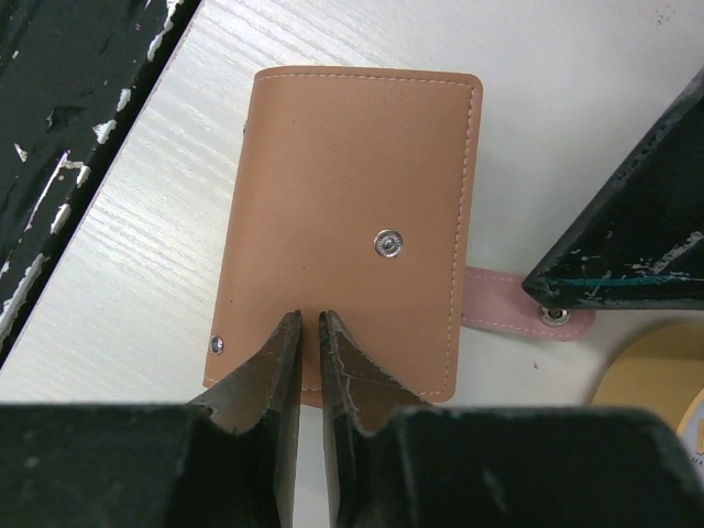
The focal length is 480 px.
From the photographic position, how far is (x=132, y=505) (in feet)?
0.10

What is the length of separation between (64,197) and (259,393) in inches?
4.69

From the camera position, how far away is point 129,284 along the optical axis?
162 mm

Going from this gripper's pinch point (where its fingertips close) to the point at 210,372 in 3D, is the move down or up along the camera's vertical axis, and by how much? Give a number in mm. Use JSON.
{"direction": "down", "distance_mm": 19}

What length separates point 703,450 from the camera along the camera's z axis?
0.18 m

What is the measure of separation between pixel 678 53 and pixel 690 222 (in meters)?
0.10

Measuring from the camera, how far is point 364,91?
14.6 centimetres

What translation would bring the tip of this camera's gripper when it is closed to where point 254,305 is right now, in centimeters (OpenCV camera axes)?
(-1.8, -0.4, 0.1)

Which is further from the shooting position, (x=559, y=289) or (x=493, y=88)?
(x=493, y=88)

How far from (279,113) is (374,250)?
2.03 inches

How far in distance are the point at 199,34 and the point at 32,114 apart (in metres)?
0.06

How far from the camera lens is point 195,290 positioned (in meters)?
0.17

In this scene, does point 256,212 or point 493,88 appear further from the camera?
point 493,88

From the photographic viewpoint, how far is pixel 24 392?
0.16 meters

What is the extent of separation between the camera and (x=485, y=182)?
17.7cm

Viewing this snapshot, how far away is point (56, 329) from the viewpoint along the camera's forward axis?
0.525 feet

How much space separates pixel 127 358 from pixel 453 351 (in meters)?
0.11

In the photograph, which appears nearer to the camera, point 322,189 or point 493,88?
point 322,189

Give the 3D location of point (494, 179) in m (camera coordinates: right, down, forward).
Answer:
(0.051, -0.031, 0.177)

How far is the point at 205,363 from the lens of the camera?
157 mm

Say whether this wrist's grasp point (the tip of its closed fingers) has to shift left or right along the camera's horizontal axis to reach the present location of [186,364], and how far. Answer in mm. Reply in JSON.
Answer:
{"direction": "left", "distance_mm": 46}

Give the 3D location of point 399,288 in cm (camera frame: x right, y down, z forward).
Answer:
(1.5, 0.8, 15.1)

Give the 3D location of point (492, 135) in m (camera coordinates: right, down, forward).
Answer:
(0.050, -0.046, 0.175)

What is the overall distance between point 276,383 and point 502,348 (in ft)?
0.39

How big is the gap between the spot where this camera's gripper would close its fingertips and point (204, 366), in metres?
0.05
